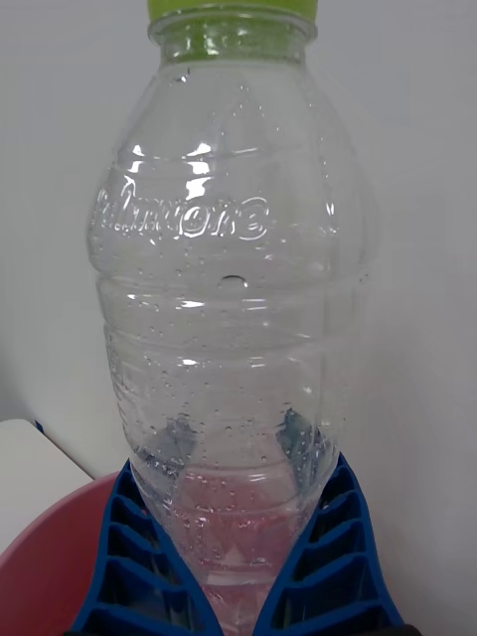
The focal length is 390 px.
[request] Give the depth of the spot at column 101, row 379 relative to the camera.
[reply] 0.474m
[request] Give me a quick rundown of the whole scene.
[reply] A clear plastic bottle with a green cap is held upright between two blue ribbed gripper fingers, with droplets visible on the bottle. A round pinkish-red container is behind it at the lower left, next to a white flat surface. The background is a plain pale wall.
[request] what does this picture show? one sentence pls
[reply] A blue two-fingered gripper is holding a transparent, green-capped bottle in front of a plain light background.
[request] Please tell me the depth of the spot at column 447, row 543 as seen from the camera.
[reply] 0.311m
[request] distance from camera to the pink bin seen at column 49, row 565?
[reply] 0.228m
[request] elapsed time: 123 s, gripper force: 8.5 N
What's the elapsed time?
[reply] The elapsed time is 123 s.
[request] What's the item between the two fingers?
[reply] a clear plastic bottle
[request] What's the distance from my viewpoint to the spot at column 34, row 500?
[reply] 0.513m
